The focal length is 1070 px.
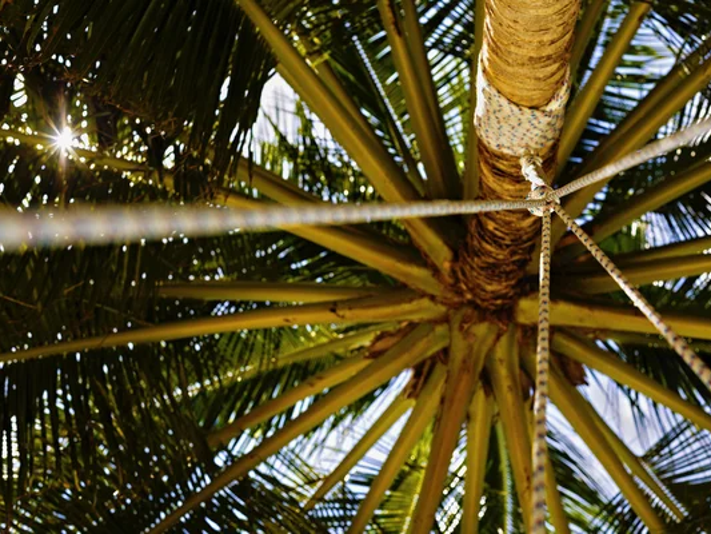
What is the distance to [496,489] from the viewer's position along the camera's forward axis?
422 cm

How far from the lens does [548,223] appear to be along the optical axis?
72.9 inches

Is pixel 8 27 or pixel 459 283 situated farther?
pixel 459 283

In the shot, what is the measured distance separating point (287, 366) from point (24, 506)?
4.63 feet

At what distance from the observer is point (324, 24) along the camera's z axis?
3.35m

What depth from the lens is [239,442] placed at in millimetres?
4109

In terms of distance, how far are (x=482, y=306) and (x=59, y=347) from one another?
1.17 metres

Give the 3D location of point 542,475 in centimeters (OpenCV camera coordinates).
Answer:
(21, 23, 120)

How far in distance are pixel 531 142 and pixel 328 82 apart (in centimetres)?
119

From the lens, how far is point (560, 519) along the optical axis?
3160 mm

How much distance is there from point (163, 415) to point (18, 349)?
439 mm

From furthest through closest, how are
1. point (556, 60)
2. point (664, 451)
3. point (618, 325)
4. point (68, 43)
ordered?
1. point (664, 451)
2. point (618, 325)
3. point (68, 43)
4. point (556, 60)

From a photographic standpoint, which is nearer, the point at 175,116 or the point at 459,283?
the point at 175,116

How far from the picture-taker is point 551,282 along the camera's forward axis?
3022 mm

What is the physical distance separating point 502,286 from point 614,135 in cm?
55

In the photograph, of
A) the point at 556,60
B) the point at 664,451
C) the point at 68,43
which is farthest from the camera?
the point at 664,451

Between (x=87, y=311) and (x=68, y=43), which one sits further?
(x=87, y=311)

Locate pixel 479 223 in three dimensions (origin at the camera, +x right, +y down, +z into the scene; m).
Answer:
(0.32, -0.11, 2.75)

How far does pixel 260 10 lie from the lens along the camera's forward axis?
264 centimetres

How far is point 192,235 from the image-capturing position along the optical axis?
2.96m

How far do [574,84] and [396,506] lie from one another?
5.82 ft

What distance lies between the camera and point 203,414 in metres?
4.02

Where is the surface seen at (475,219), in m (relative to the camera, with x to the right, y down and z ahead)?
(0.31, -0.12, 2.77)
